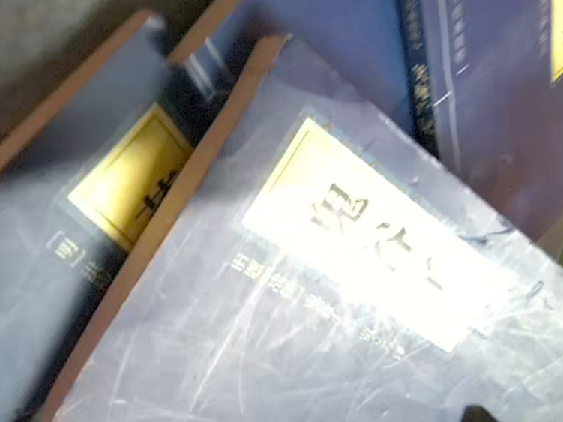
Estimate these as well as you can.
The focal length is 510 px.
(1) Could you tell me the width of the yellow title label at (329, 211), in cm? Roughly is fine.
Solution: 3 centimeters
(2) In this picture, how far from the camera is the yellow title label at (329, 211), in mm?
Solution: 124 millimeters
